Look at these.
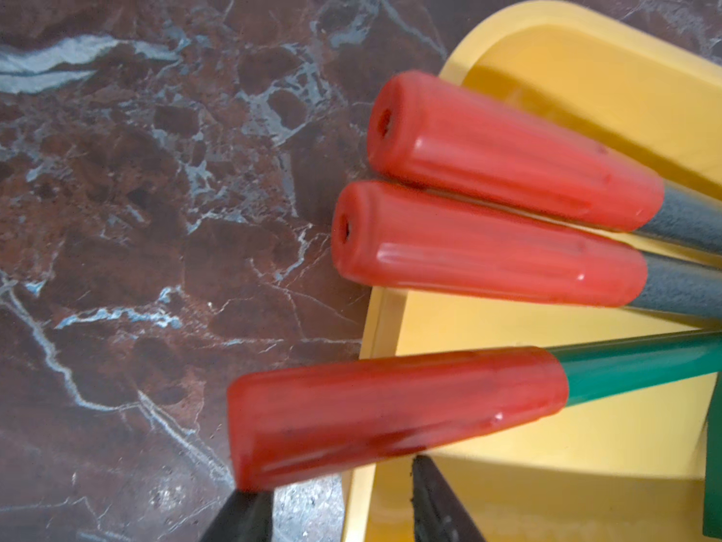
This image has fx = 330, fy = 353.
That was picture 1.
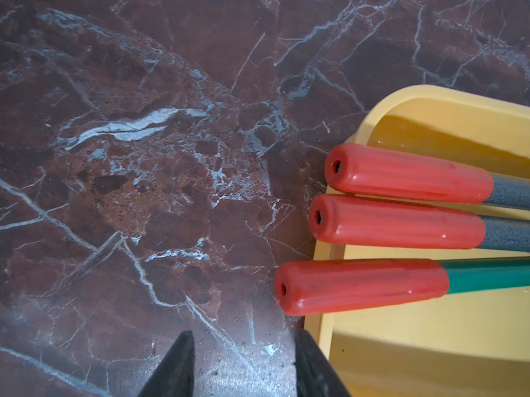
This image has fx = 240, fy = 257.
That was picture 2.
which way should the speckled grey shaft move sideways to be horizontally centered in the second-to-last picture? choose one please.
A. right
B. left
B
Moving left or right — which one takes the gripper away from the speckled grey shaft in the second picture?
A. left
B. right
A
